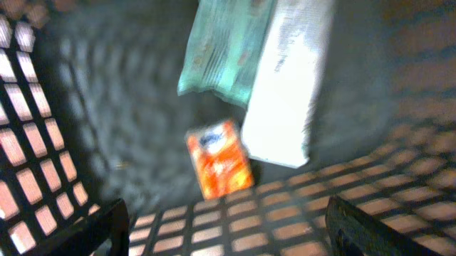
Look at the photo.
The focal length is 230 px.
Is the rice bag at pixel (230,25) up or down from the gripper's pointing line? In the gripper's frame, pointing straight at the rice bag at pixel (230,25) requires the gripper to move up.
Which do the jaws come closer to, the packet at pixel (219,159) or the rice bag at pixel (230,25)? Between the packet at pixel (219,159) and the rice bag at pixel (230,25), the end effector is closest to the packet.
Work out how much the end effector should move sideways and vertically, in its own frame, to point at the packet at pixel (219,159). The in-plane displacement from the gripper axis to the packet at pixel (219,159) amounts to 0.9 cm left and 5.7 cm down.
